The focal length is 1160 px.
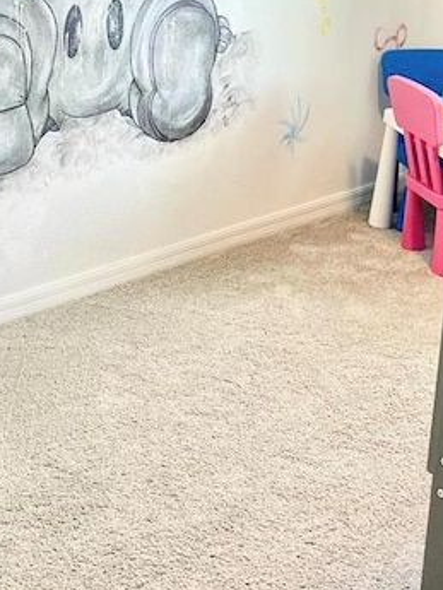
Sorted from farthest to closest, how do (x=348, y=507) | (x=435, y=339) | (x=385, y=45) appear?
(x=385, y=45) > (x=435, y=339) > (x=348, y=507)

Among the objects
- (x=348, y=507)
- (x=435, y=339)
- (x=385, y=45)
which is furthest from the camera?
(x=385, y=45)

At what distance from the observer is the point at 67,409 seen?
2.71 metres

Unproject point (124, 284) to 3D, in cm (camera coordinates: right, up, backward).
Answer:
(-29, 3, -340)

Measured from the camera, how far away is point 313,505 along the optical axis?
8.00 feet

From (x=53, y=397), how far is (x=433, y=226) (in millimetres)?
1705

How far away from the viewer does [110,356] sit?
2969 mm

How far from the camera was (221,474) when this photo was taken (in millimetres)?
2515

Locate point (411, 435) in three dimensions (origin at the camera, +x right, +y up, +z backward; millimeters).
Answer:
(423, -308, -2720)

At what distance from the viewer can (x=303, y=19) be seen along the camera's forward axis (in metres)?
3.70

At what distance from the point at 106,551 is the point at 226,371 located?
785 mm

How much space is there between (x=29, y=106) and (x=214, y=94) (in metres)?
0.72

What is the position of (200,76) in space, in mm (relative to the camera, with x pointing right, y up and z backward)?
(-59, 652, -3421)

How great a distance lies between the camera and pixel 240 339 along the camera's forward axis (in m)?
3.11

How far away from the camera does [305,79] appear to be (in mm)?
3798

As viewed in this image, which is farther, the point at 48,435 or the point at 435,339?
the point at 435,339

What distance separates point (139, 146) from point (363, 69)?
1073mm

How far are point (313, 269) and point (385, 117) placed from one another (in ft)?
1.92

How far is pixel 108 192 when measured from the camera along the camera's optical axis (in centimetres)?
328

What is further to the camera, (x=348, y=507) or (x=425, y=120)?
(x=425, y=120)

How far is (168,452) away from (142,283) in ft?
3.05

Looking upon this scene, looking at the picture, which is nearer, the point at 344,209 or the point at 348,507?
the point at 348,507

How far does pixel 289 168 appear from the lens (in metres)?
3.87
